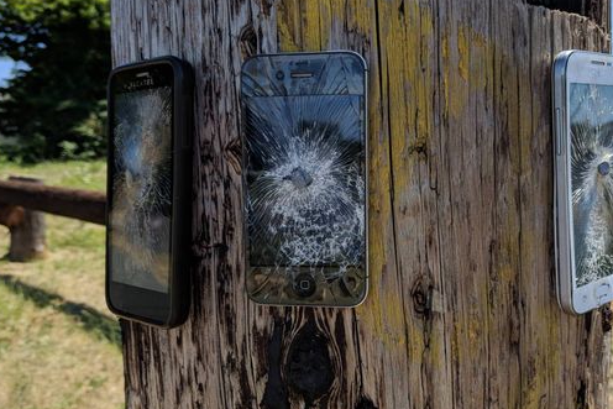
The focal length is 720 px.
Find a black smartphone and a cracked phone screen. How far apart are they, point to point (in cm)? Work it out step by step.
Black smartphone: at (150, 190), depth ≈ 35.9 cm
Cracked phone screen: at (307, 171), depth ≈ 32.3 cm
Difference across the image ≈ 8.1 cm
Depth difference = 35.9 − 32.3 = 3.6 cm
Distance = √(difference across the image² + depth difference²) = √(8.1² + 3.6²) = 8.9 cm
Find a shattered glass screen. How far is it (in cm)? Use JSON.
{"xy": [141, 188], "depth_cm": 36.4}
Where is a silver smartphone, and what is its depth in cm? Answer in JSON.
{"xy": [590, 179], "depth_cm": 34.6}
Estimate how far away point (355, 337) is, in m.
0.33
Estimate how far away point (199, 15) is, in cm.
34.1
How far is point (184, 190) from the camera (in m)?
0.34
